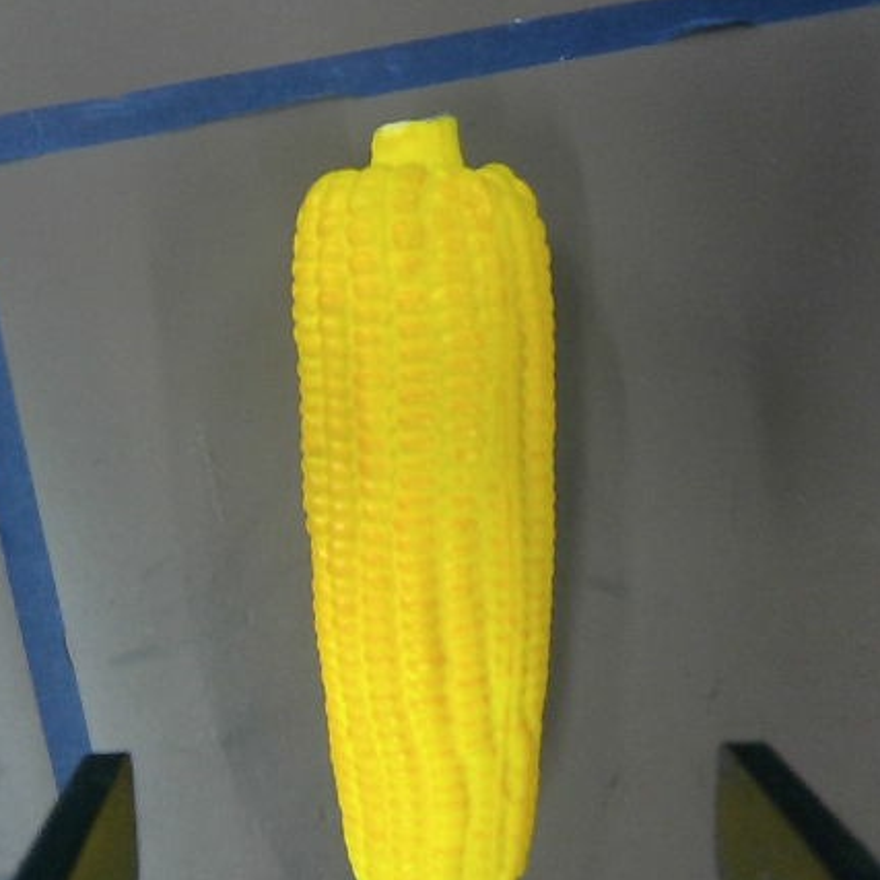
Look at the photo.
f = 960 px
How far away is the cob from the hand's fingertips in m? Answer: 0.038
